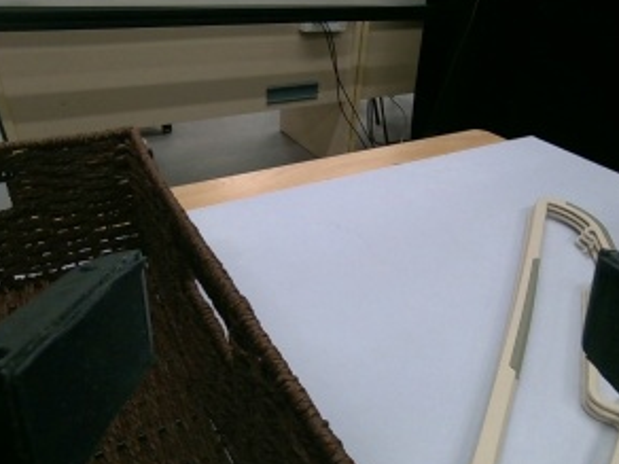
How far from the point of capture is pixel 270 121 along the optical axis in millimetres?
2437

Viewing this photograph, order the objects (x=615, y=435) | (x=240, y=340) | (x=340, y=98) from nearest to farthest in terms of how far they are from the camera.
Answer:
(x=240, y=340) → (x=615, y=435) → (x=340, y=98)

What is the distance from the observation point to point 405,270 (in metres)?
0.423

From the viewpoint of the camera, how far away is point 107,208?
0.377 m

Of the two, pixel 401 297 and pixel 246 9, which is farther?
pixel 246 9

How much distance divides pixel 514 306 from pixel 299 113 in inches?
72.60

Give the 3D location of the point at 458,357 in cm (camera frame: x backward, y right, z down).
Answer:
(-33.6, 11.0, 9.2)

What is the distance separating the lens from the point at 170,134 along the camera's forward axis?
2.219 meters

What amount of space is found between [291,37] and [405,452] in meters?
1.503

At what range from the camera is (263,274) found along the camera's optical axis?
16.01 inches

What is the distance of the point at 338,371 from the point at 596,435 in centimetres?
16.9

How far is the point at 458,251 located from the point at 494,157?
26.7 cm

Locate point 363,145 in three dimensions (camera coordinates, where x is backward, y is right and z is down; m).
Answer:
(-1.939, 0.228, -0.365)

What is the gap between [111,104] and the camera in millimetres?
1391

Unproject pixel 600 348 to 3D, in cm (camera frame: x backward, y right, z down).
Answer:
(-8.7, 5.7, 2.3)

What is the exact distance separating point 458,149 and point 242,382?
0.611 m

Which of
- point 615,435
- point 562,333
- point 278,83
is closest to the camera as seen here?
point 615,435

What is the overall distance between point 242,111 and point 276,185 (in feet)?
3.624

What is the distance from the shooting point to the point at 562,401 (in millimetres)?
305

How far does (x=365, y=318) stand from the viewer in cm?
36.4

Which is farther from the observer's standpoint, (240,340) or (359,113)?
(359,113)

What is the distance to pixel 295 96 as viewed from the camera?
1.679 m

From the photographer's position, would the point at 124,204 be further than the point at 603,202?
No
